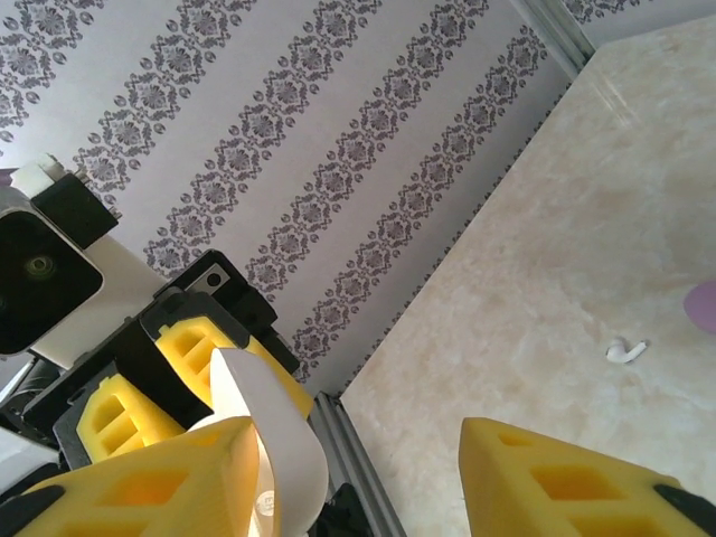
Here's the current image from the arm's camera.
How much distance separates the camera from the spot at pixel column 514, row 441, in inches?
3.1 in
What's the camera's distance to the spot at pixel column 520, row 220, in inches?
23.9 in
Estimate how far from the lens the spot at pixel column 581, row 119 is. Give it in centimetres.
62.6 cm
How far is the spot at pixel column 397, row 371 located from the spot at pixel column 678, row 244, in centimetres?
37.6 cm
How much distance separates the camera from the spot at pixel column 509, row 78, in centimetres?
73.3 cm
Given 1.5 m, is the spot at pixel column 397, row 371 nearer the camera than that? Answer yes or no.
yes
